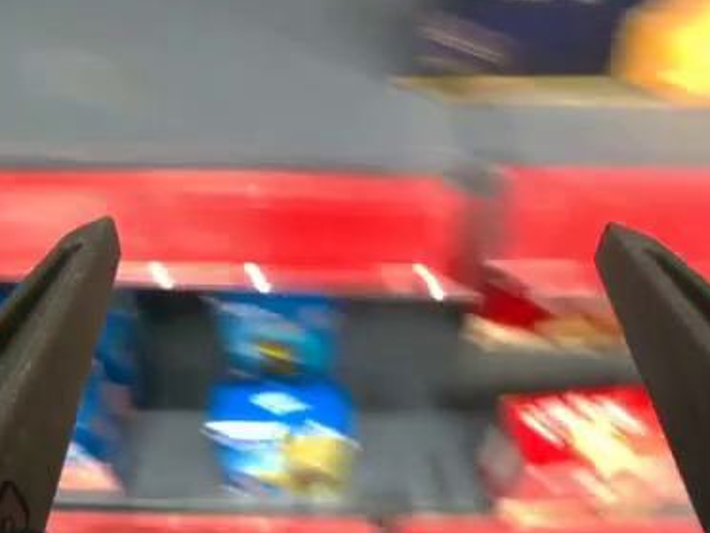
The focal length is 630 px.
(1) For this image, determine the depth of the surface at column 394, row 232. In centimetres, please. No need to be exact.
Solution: 24 cm
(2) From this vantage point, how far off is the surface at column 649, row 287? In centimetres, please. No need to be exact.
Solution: 11 cm
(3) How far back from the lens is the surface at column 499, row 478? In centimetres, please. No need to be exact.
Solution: 54 cm
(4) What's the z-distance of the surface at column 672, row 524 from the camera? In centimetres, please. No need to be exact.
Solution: 56 cm
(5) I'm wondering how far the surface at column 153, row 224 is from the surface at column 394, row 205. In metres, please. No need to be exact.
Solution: 0.09 m
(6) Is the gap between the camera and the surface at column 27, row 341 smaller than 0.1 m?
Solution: yes
